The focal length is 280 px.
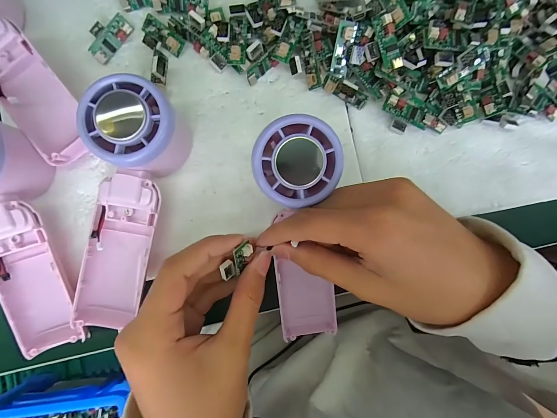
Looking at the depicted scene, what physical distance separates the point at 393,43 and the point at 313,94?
0.223ft

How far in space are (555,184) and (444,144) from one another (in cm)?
9.7

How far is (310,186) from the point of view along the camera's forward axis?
0.572 ft

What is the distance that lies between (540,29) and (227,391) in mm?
357

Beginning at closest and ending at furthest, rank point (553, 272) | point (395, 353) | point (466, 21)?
point (553, 272), point (466, 21), point (395, 353)

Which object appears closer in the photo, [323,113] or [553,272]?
[553,272]

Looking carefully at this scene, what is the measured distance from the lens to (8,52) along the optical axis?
20.1cm

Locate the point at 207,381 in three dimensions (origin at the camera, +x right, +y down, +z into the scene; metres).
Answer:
(-0.039, 0.095, 0.156)

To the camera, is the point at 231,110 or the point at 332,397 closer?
the point at 231,110

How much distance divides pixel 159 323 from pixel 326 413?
19.9 cm

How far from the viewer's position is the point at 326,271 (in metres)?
0.180

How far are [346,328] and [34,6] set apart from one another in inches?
16.03

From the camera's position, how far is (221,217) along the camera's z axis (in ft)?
0.739

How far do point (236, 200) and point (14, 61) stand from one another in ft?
0.602

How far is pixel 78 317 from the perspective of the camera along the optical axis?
0.633ft

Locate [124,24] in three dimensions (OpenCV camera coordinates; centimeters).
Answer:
(-12.2, -14.6, 22.4)

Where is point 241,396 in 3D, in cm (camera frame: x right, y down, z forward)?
(-2.2, 11.0, 16.5)

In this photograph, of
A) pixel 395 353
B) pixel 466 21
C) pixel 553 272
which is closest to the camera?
pixel 553 272

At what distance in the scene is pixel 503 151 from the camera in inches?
9.42

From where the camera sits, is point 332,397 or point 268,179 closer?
point 268,179

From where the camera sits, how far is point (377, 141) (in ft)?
0.771

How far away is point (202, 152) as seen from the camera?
226mm

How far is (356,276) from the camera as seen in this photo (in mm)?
171
